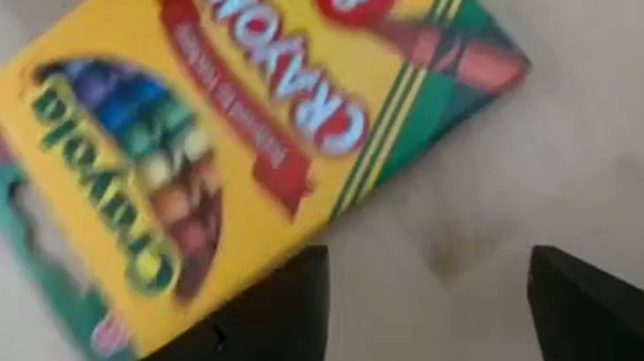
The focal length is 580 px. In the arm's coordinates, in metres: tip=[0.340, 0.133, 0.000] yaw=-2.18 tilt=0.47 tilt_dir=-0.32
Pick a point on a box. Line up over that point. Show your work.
Box: at (260, 72)
Going straight down, the gripper lands at: (441, 268)
Gap right in the image ≈ -0.038 m
Gap up in the image ≈ 0.041 m
Image right, in the arm's axes = (cos(yaw), sin(yaw)) = (cos(-2.18), sin(-2.18)) = (-0.572, -0.820)
Image up, in the arm's axes = (-sin(yaw), cos(yaw)) = (0.820, -0.572)
Move = gap right × image right + gap up × image up = -0.038 × (-0.572, -0.820) + 0.041 × (0.820, -0.572) = (0.055, 0.008) m
New position = tip + move = (0.340, 0.133) + (0.055, 0.008) = (0.395, 0.141) m
Distance to move = √(0.055² + 0.008²) = 0.056 m
Already lined up (within 0.02 m)? 0.056 ≥ 0.02, so no
